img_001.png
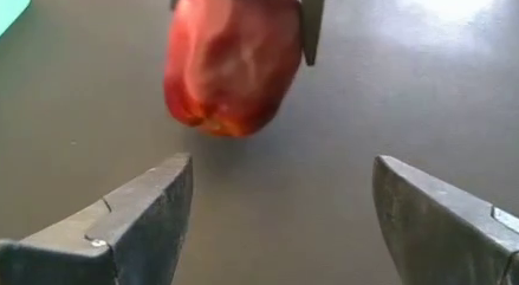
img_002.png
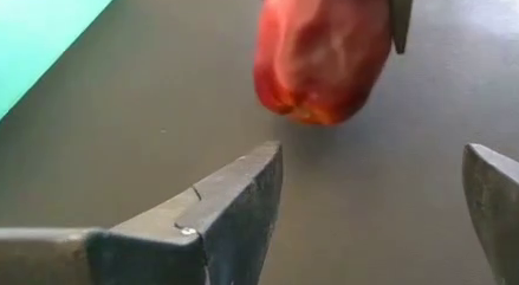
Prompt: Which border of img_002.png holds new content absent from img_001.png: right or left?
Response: Left

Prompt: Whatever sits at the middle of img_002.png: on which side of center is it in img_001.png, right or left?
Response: Left

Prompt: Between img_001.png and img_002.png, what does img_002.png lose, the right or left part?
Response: Right

